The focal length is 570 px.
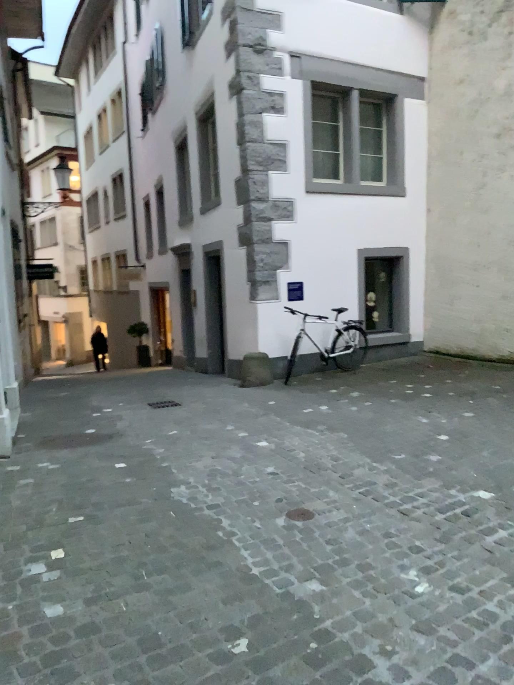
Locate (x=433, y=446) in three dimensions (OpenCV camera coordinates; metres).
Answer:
(1.42, 0.89, 4.55)

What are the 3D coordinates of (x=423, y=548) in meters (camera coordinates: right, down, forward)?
(0.85, 1.08, 2.89)

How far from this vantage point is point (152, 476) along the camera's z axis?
13.7 feet

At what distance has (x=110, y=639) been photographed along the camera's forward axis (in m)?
2.20

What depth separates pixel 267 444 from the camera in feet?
16.3

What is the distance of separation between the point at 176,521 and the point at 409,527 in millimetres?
1319

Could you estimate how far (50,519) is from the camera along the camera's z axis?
3389mm

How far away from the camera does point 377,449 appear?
15.1ft

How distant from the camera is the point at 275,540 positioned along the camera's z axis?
3.04m

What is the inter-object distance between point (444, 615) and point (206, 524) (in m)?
1.42

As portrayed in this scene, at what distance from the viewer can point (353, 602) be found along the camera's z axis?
2424 mm

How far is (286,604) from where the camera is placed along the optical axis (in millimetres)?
2410

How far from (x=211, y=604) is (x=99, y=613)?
1.53 ft

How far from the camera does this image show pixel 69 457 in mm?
4746

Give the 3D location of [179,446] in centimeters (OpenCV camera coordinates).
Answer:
(-67, 98, 499)
